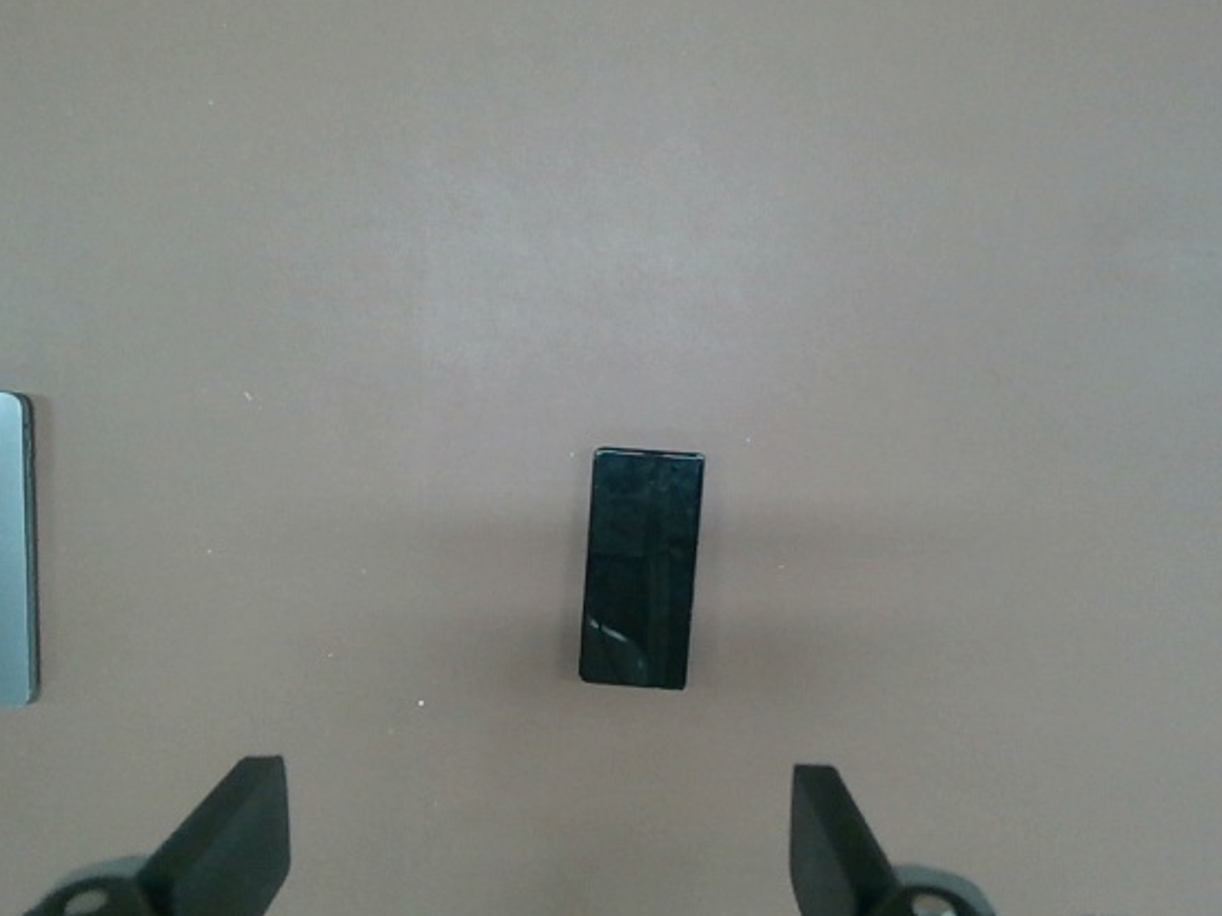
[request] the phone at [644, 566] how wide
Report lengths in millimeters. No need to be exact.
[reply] 72
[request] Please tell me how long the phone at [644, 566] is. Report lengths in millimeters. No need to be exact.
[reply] 156
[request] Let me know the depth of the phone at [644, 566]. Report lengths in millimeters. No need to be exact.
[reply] 559
